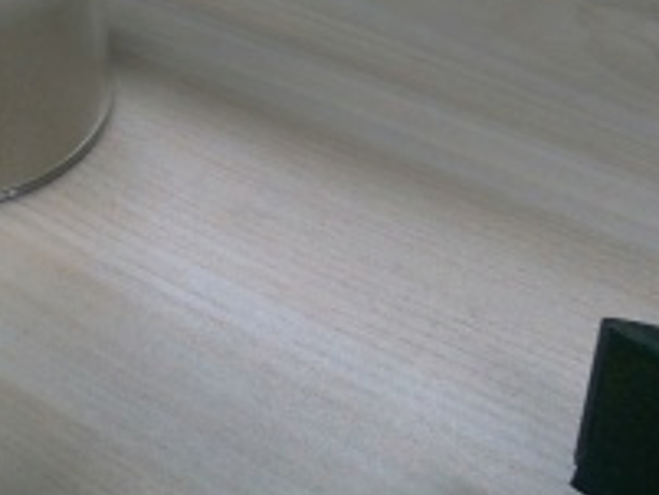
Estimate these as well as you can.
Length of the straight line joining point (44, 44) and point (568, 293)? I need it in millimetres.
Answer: Approximately 124 millimetres
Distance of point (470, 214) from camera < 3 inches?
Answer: No
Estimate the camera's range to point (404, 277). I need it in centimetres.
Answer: Approximately 16.2 centimetres
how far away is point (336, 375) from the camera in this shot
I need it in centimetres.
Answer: Approximately 14.5 centimetres
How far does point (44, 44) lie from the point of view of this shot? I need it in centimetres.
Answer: Approximately 14.2 centimetres
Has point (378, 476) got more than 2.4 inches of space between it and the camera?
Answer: Yes
